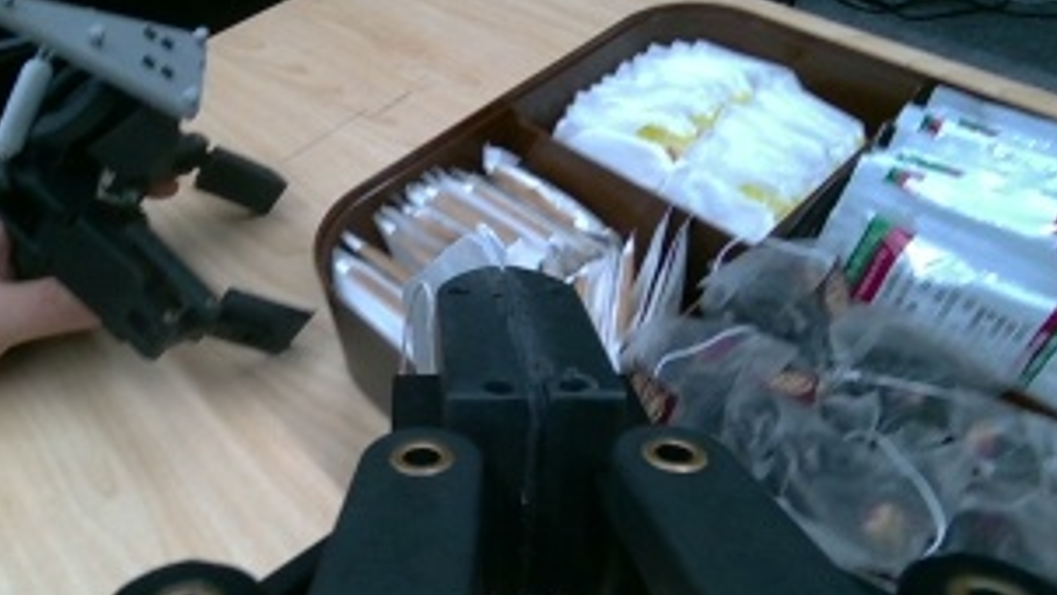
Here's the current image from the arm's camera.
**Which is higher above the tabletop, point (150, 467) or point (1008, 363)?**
point (1008, 363)

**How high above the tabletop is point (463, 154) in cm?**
5.2 centimetres

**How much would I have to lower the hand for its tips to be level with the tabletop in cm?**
17.3 centimetres

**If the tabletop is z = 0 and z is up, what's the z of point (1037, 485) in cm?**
6.0 centimetres

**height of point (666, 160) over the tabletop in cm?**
3.3 centimetres

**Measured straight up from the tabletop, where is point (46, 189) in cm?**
9.7 centimetres

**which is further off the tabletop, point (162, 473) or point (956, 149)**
point (956, 149)

